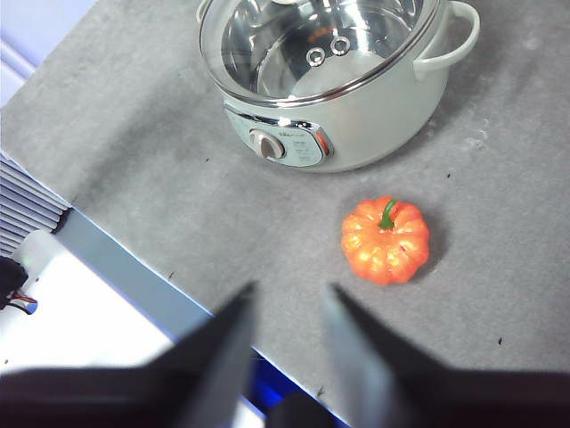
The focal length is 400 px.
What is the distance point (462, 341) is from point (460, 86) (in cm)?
27.7

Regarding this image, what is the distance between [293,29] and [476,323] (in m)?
0.389

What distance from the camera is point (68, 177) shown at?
601 millimetres

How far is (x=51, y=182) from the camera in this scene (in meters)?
0.609

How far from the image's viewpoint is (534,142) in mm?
400

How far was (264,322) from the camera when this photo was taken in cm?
41.2

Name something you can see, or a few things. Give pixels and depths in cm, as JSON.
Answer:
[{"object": "pot", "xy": [374, 111], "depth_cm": 35.8}, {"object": "pumpkin", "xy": [385, 239], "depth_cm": 35.3}, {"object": "lid", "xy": [312, 45], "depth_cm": 51.5}]

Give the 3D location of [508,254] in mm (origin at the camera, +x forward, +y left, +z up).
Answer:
(365, -196, -38)

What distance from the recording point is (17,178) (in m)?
1.392

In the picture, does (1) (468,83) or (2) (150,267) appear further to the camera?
(2) (150,267)

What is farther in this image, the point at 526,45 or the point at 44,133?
the point at 44,133

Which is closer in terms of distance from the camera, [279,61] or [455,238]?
[455,238]

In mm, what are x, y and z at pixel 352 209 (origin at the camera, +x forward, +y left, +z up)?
(434, -65, 3)

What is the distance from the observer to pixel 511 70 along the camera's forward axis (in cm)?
44.1

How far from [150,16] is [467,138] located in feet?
1.921

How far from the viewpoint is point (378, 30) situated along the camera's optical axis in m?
0.475

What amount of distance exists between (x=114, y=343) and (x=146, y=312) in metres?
0.046

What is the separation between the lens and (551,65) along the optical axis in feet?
1.407
